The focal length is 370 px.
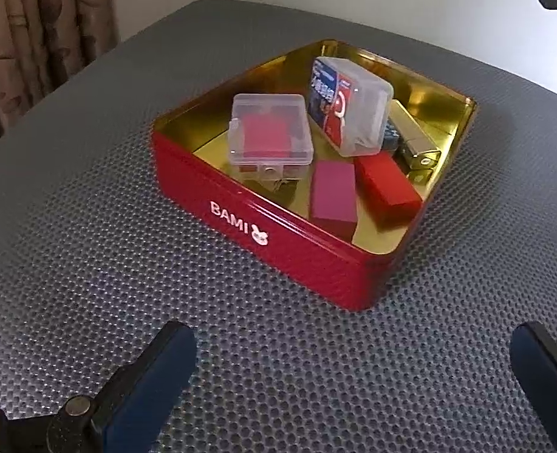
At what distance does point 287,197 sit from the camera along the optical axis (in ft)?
0.983

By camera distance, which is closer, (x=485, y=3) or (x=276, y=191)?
(x=276, y=191)

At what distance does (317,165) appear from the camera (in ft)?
0.965

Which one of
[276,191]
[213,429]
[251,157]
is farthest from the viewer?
[276,191]

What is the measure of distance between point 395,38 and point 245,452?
59.7 cm

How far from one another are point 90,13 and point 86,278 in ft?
2.509

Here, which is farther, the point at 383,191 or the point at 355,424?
the point at 383,191

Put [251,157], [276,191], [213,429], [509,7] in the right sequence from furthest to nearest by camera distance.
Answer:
[509,7], [276,191], [251,157], [213,429]

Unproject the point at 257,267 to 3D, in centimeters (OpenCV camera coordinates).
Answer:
(-1.5, 2.8, 25.9)

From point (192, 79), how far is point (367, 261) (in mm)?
325

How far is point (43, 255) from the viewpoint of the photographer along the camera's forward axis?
25.5 centimetres

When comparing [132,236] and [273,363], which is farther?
[132,236]

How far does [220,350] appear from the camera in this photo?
220 millimetres

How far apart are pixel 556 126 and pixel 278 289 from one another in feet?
1.516

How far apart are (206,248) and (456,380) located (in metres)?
0.193

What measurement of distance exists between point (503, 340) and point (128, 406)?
0.246 m

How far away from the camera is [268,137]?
262 millimetres

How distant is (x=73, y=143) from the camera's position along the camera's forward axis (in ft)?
1.108

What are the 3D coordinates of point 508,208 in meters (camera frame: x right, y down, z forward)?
(0.215, -0.016, 0.306)

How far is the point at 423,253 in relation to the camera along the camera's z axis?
0.267m

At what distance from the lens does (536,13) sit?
0.409m

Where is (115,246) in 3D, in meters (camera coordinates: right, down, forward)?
(-0.125, 0.016, 0.266)

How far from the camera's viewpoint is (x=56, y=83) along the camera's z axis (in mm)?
752
